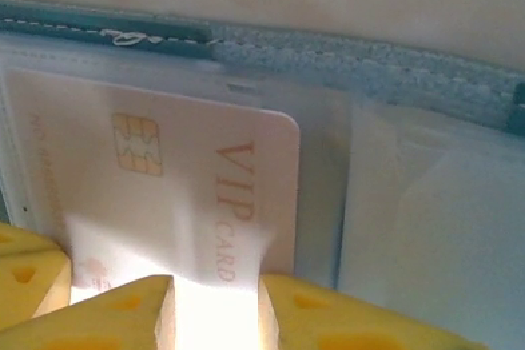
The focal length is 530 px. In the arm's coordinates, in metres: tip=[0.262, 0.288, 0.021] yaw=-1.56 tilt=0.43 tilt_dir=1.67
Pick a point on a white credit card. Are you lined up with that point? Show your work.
White credit card: pixel (148, 182)
Going straight down, the gripper lands at: (225, 287)
Offset right in the image ≈ -0.015 m
Offset up in the image ≈ 0.019 m
Image right, in the arm's axes = (cos(yaw), sin(yaw)) = (cos(-1.56), sin(-1.56)) = (0.011, -1.000)
Image up, in the arm's axes = (-sin(yaw), cos(yaw)) = (1.000, 0.011)
Move = offset right · image right + offset up · image up = -0.015 · (0.011, -1.000) + 0.019 · (1.000, 0.011) = (0.019, 0.015) m
New position = tip + move = (0.262, 0.288) + (0.019, 0.015) = (0.281, 0.303) m
Length of the move = √(0.019² + 0.015²) = 0.024 m
Lined up (within 0.02 m)? 0.024 ≥ 0.02, so no
